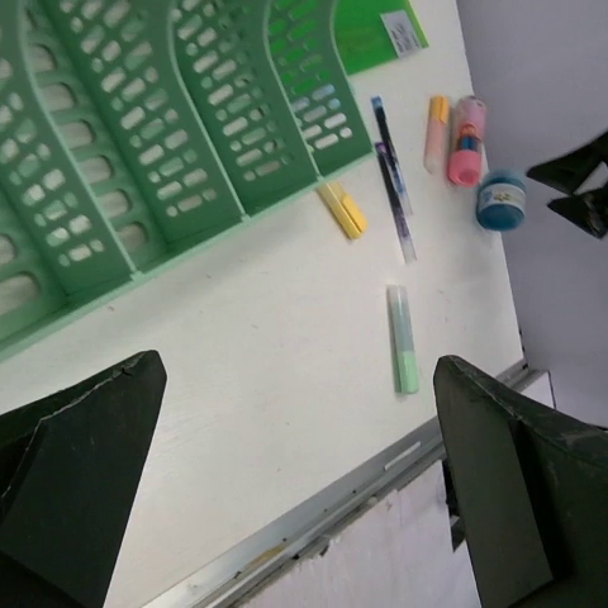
With the gripper opened to 1 in, will the round blue container fit between the fingers? nope
